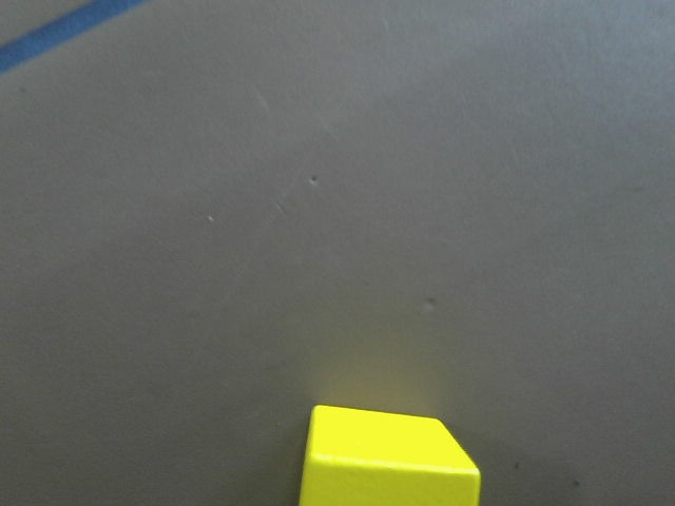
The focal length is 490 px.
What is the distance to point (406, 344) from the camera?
185 millimetres

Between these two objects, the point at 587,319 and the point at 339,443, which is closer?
the point at 339,443

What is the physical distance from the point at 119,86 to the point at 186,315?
9.0 cm

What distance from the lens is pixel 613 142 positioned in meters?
0.190

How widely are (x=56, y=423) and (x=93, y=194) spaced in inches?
3.35

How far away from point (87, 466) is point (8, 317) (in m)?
0.062

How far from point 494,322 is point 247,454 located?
0.343ft

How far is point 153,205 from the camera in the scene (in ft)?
0.601

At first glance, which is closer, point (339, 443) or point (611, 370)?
point (339, 443)

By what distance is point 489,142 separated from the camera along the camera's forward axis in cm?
18.9

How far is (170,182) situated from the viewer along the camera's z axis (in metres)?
0.184

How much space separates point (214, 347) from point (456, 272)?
0.311 ft

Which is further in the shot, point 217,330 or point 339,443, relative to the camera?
point 217,330

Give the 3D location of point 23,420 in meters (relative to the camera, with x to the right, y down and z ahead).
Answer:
(-0.115, 0.060, 0.179)

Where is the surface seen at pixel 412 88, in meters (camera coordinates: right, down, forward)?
(0.029, -0.064, 0.188)

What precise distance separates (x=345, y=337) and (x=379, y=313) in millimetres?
16

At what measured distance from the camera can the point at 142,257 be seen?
0.598 feet

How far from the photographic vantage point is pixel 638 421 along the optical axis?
0.187 metres

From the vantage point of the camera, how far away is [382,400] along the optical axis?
18.3cm

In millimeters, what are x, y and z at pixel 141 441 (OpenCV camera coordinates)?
(-72, 68, 180)

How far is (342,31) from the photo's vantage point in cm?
18.8
